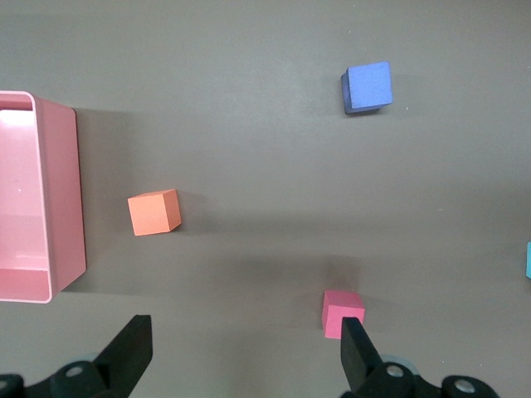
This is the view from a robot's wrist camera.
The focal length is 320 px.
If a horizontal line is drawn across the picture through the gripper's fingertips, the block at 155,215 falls above it.
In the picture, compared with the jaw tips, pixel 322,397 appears lower.
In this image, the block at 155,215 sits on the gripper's left.
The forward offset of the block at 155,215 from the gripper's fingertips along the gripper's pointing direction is 35 cm.
